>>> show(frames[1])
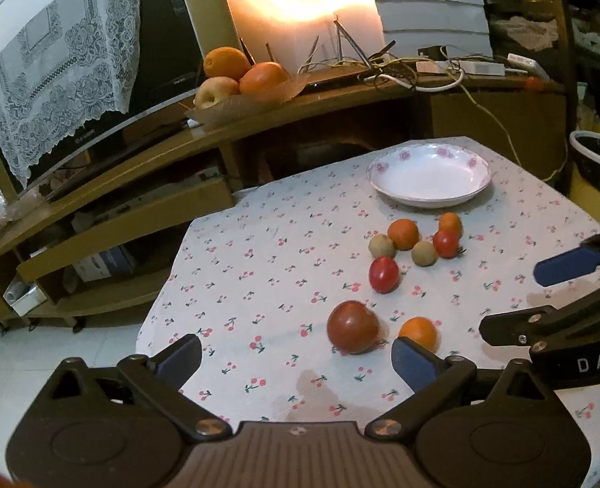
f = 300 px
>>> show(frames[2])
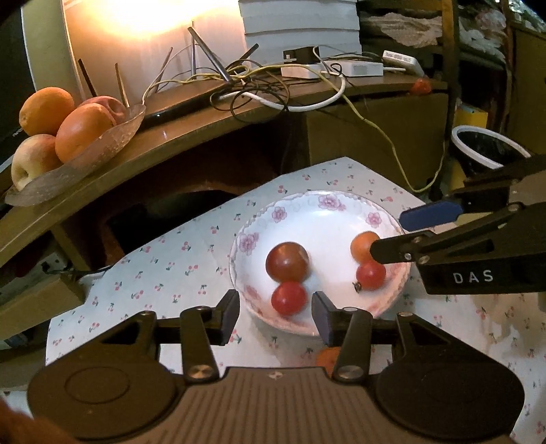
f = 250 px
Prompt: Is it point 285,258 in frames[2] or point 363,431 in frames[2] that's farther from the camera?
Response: point 285,258 in frames[2]

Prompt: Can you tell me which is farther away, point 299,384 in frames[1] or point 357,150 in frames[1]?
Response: point 357,150 in frames[1]

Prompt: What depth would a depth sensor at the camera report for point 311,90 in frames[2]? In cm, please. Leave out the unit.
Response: 35.3

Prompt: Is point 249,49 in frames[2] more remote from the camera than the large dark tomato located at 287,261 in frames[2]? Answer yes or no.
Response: Yes.

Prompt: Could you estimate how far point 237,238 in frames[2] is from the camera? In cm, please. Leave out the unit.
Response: 27.2

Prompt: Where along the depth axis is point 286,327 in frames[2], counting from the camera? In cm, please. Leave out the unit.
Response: 19.3

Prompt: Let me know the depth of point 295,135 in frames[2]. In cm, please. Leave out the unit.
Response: 40.1

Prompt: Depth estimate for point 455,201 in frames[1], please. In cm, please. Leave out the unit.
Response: 32.2

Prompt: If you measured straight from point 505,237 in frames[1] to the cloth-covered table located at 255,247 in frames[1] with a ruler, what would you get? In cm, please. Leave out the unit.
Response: 31.2

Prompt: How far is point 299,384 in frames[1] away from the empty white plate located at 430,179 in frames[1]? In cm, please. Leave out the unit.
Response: 34.2

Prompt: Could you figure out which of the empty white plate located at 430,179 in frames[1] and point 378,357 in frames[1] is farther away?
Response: empty white plate located at 430,179 in frames[1]

